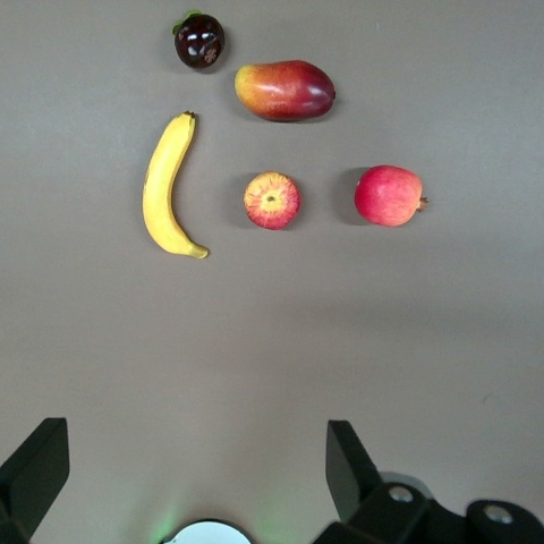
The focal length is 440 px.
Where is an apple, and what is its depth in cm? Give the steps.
Position in the image: (273, 202)
Endpoints: (263, 227), (281, 173)
Size in pixels = sqrt((281 - 263)^2 + (227 - 173)^2) = 57 px
Real size: about 6.9 cm
Depth = focal length * real size / size in pixels = 440 * 6.9 / 57 = 53.3 cm
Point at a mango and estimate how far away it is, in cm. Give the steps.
Position in the image: (285, 90)
Endpoints: (236, 90), (334, 90)
Size in pixels = 334 - 236 = 98 px
Real size: about 11.8 cm
Depth = focal length * real size / size in pixels = 440 * 11.8 / 98 = 53.0 cm
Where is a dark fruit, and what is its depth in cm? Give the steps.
Position in the image: (197, 40)
Endpoints: (175, 40), (224, 40)
Size in pixels = 224 - 175 = 49 px
Real size: about 6.0 cm
Depth = focal length * real size / size in pixels = 440 * 6.0 / 49 = 53.9 cm
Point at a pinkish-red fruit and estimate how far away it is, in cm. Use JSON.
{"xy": [388, 195], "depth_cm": 51.6}
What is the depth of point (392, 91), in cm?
55.5
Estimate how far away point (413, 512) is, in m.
0.097
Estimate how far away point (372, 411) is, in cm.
65.9
